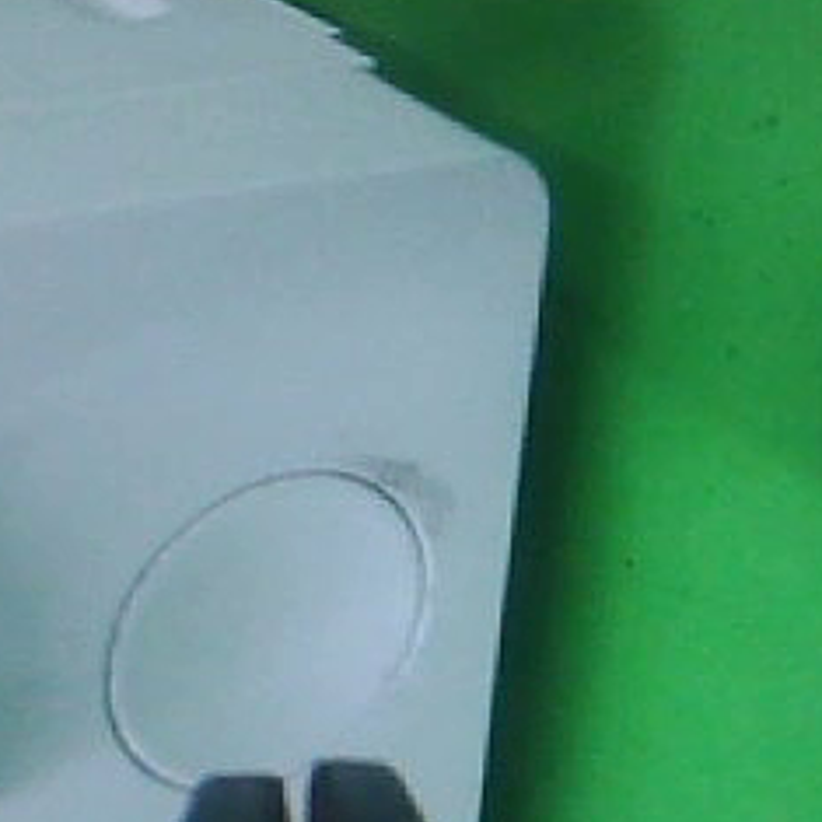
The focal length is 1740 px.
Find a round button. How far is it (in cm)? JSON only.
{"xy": [271, 624], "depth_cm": 16.2}
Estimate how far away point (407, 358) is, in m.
0.156
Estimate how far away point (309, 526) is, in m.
0.159
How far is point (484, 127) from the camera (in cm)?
19.4
